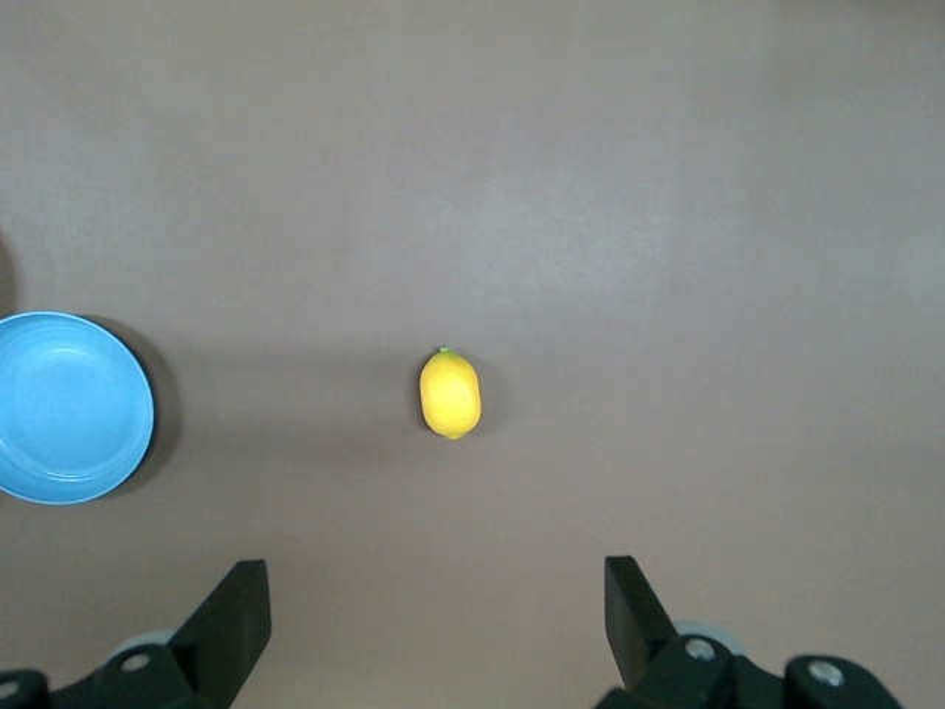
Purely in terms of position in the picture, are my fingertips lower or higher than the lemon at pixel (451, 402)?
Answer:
lower
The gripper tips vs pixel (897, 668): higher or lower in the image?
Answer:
higher
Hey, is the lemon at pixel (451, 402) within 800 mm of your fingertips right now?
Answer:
yep
